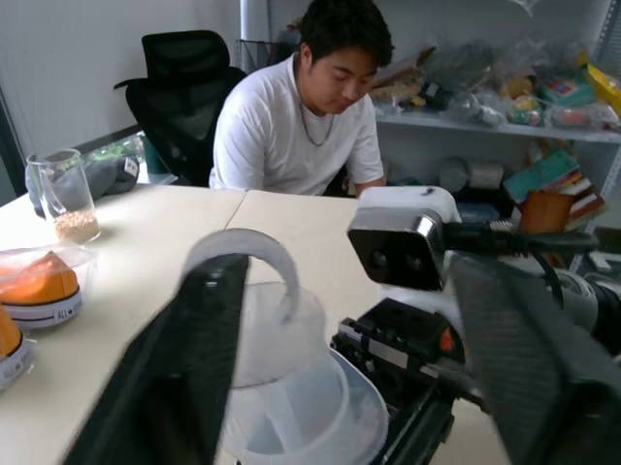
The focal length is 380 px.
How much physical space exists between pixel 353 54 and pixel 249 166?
0.344 metres

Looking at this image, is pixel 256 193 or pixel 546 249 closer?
pixel 546 249

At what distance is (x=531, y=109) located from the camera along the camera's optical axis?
1449mm

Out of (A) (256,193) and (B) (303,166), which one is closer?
(A) (256,193)

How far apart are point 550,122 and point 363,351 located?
1.609m

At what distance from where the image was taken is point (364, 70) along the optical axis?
2.709 ft

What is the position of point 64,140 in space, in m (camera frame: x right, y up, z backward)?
(-0.656, 0.250, -1.002)

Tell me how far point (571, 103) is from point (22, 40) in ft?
5.707

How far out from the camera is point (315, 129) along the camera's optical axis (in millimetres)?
947

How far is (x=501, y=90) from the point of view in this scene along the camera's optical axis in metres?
1.518

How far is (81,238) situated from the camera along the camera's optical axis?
20.82 inches

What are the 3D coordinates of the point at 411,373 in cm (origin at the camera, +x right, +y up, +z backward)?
(4.4, -6.2, -16.9)

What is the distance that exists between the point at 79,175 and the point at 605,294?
0.600 meters

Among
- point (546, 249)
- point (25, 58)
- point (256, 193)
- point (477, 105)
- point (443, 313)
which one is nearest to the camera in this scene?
point (546, 249)

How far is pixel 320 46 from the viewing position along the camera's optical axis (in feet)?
2.658

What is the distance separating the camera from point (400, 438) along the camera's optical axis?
0.142 metres

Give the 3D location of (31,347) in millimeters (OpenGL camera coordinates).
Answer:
(-268, -108, -361)

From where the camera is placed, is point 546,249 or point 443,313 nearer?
point 546,249

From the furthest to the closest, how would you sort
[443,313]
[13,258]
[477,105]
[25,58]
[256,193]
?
[477,105] → [25,58] → [256,193] → [13,258] → [443,313]

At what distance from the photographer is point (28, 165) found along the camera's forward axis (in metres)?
0.485

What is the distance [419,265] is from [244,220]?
0.475 metres

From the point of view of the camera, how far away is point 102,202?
0.646m

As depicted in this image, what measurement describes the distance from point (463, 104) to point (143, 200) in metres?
1.261
